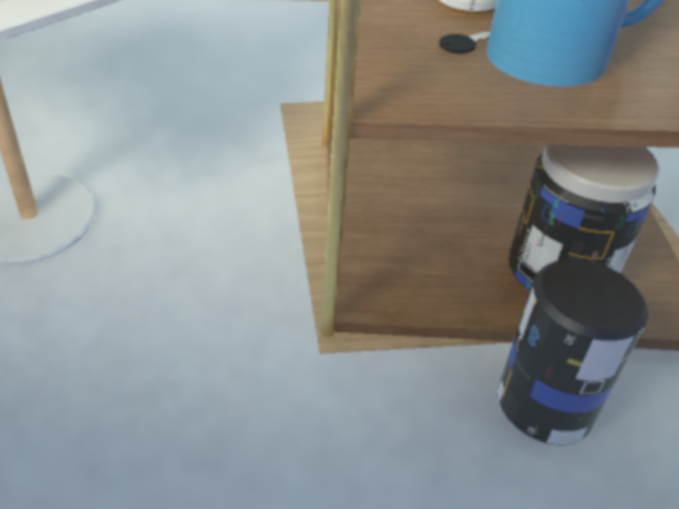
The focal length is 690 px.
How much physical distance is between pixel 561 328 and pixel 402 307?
6.32 inches

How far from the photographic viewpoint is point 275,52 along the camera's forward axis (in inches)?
35.28

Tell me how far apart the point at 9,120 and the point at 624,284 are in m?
0.487

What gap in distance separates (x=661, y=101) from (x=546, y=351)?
0.175 meters

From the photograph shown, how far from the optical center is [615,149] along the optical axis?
53.7 cm

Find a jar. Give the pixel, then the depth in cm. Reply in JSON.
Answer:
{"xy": [583, 207], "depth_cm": 51.8}

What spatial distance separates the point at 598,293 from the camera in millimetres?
456

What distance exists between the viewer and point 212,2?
100.0 cm

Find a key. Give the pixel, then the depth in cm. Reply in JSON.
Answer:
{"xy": [462, 42], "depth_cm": 50.3}

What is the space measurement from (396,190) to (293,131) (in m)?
0.155

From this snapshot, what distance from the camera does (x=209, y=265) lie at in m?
0.615

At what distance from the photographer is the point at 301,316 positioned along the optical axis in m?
0.583

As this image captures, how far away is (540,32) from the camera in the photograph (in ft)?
1.466

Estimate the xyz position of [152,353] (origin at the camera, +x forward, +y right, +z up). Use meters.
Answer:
(0.545, -0.149, -0.078)

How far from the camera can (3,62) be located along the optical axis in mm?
849

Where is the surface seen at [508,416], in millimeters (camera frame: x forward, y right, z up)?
(525, 116, -112)
